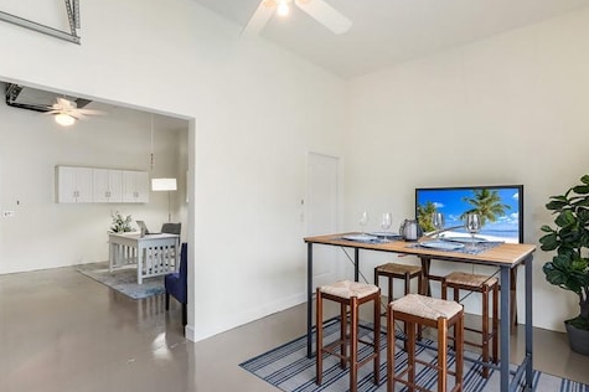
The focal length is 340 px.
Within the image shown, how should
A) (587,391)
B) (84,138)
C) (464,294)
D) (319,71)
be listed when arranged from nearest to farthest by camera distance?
(587,391) < (464,294) < (319,71) < (84,138)

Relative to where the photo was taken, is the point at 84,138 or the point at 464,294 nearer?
the point at 464,294

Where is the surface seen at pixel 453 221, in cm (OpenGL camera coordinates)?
(182, -30, -382)

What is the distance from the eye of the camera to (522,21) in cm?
360

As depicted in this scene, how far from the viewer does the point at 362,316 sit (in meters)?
3.82

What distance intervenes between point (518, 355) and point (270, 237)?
269cm

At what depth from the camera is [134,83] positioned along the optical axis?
2893mm

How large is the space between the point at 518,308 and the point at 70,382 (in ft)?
14.1

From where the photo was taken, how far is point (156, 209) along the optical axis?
27.7 ft

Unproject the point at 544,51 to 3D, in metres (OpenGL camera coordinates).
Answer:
(2.62, 1.51, -3.57)

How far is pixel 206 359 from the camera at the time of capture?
2.84 meters

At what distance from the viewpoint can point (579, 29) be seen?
3386 millimetres

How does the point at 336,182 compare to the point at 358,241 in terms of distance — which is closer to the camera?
the point at 358,241

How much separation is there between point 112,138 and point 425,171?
6747 millimetres

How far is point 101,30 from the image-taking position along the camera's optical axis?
2.71m

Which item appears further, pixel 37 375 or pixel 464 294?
pixel 464 294

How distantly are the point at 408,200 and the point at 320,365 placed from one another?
109 inches

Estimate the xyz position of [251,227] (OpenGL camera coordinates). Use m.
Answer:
(-0.49, -0.37, -3.82)

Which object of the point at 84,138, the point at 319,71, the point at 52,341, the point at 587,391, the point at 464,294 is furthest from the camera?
the point at 84,138

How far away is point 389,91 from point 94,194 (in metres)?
6.27

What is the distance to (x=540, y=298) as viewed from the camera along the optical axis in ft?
11.5

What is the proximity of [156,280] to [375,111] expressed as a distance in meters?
4.46

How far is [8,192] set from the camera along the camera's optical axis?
20.4 feet
